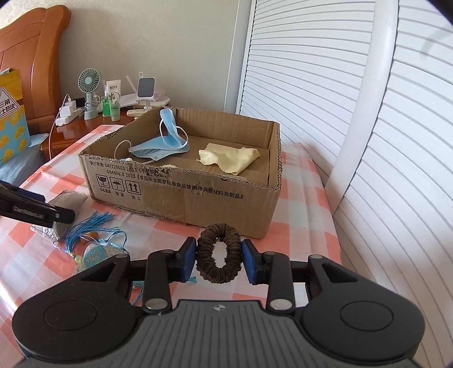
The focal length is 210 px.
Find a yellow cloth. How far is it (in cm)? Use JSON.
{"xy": [229, 158], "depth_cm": 35.6}
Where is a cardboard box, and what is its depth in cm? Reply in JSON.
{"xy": [184, 195], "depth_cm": 22.9}
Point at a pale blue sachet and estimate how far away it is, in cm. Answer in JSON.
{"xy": [96, 253], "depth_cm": 18.6}
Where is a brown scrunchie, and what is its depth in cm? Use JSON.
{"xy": [219, 272], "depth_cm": 11.9}
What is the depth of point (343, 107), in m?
0.346
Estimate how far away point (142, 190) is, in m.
0.239
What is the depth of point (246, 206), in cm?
21.9
